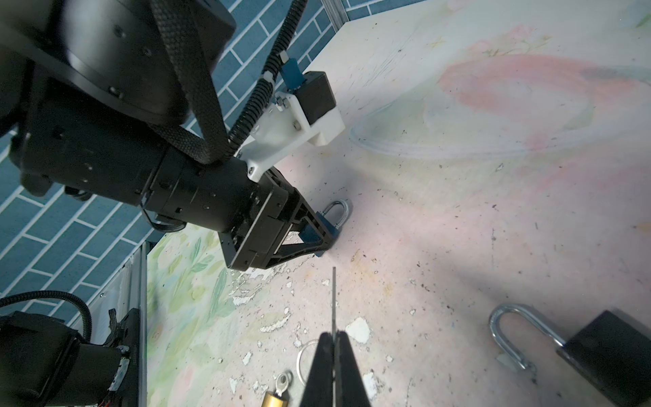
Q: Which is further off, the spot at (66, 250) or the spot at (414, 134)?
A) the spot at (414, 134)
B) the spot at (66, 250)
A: B
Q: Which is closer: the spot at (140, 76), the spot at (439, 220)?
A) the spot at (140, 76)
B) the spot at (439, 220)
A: A
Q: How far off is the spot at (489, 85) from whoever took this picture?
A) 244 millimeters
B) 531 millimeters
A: A
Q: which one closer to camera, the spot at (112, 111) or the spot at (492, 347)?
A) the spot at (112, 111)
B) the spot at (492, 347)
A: A
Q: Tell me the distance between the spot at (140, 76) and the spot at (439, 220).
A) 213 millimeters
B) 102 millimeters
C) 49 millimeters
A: A
